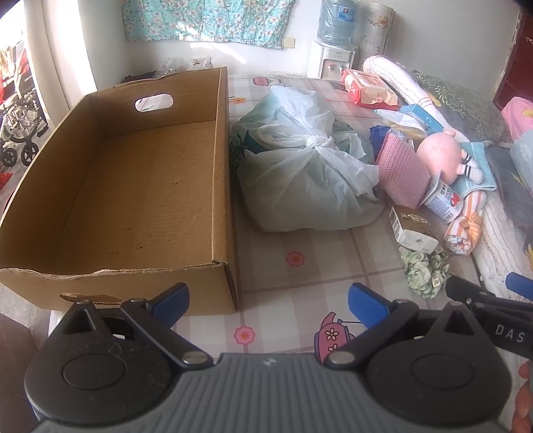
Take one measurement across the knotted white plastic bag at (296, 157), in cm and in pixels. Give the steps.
Real size ≈ 17.0 cm
Edges: (233, 160), (367, 155)
Size in pixels = √((367 − 233)² + (160 − 155)²) = 134 px
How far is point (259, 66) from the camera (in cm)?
168.0
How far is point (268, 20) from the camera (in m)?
1.341
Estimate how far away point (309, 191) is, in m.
0.275
